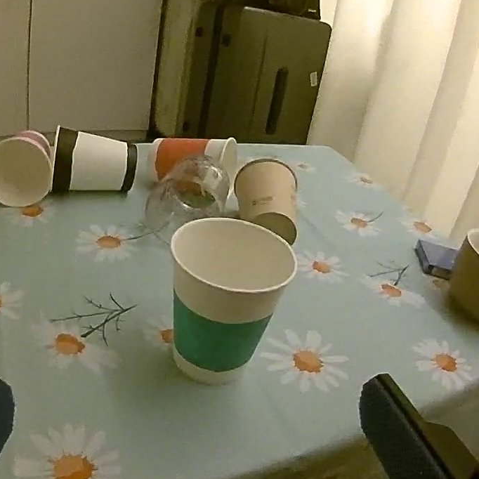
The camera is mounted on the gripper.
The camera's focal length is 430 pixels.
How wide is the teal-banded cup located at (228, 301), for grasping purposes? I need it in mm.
62 millimetres
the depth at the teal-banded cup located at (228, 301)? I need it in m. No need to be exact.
0.23 metres
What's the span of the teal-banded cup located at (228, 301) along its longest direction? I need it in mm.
101 millimetres
